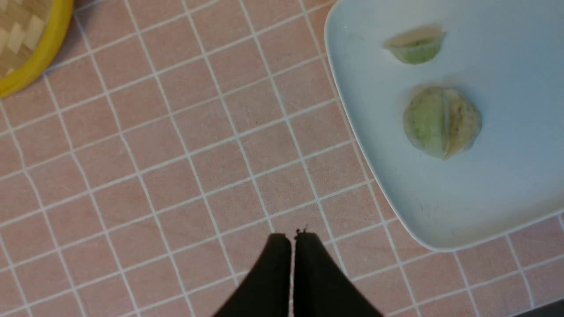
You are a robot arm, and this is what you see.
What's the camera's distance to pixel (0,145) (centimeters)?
36.5cm
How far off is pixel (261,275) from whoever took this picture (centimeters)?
8.9cm
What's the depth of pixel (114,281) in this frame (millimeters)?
364mm
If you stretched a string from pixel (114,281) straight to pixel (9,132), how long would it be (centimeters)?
16.6cm
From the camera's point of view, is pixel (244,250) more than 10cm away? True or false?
true
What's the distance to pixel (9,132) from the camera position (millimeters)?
364mm
